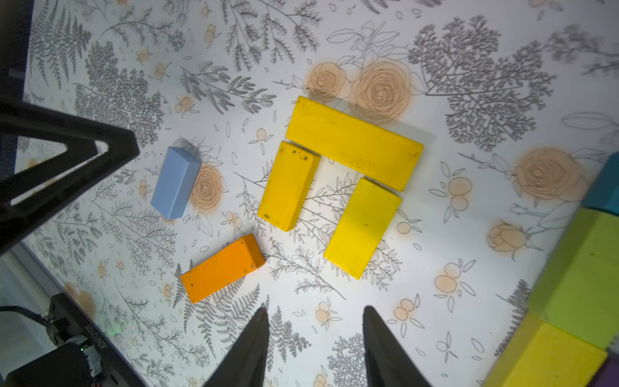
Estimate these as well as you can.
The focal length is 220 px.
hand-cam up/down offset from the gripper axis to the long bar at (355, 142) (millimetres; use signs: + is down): -53
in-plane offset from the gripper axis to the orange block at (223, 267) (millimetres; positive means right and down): (-79, 50)
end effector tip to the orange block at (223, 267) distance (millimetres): 123
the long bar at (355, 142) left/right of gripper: right
